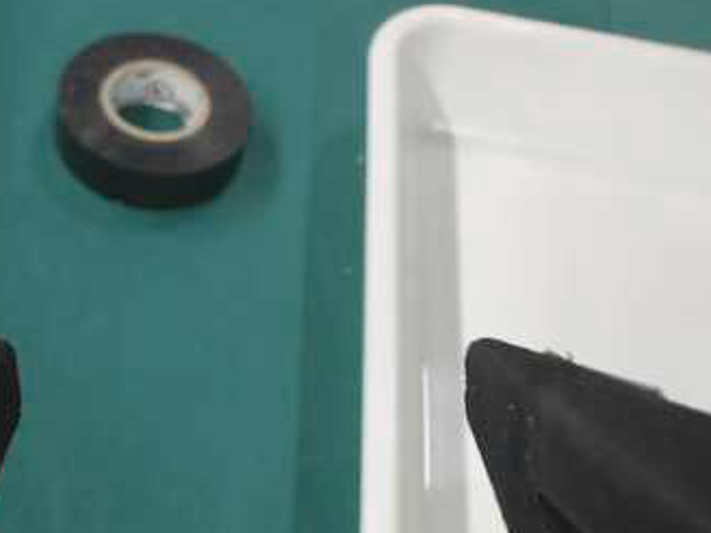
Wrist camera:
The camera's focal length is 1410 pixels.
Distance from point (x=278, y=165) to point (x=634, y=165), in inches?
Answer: Around 5.3 inches, point to point.
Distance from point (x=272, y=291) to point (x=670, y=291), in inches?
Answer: Around 5.6 inches, point to point.
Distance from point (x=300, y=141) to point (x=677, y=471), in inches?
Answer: Around 15.6 inches, point to point.
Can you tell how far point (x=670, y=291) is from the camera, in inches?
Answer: I'd say 19.4 inches.
